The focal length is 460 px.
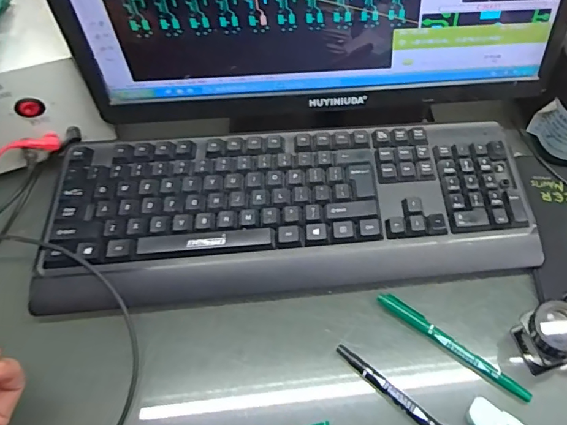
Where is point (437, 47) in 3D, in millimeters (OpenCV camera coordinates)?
(143, -153, 397)

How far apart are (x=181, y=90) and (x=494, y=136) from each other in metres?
0.312

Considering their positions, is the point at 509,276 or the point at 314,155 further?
the point at 314,155

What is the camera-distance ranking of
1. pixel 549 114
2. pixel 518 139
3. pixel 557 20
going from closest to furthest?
pixel 557 20
pixel 549 114
pixel 518 139

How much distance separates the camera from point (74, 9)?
0.384 m

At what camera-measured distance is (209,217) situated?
43.3 centimetres

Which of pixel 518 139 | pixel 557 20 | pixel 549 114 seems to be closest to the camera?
pixel 557 20

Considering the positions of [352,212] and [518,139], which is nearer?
[352,212]

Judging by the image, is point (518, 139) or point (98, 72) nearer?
point (98, 72)

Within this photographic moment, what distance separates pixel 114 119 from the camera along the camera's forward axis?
1.546 ft

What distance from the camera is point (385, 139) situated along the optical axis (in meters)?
0.450

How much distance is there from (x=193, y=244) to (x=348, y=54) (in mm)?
431

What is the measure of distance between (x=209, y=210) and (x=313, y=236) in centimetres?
9.7

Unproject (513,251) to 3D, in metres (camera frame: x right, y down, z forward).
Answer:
(0.212, 0.037, 0.401)

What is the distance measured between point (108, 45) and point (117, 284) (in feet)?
0.653

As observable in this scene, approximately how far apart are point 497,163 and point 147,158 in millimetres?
343

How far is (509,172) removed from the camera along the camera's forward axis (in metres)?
0.432

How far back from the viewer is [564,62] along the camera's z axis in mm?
400

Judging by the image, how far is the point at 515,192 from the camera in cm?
41.6

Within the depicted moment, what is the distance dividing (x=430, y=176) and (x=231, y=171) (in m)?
0.190

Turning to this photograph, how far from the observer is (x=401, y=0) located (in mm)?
365

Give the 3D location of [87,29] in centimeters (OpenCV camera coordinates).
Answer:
(-15.5, -15.0, 39.5)

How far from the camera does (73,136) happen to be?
0.497 m
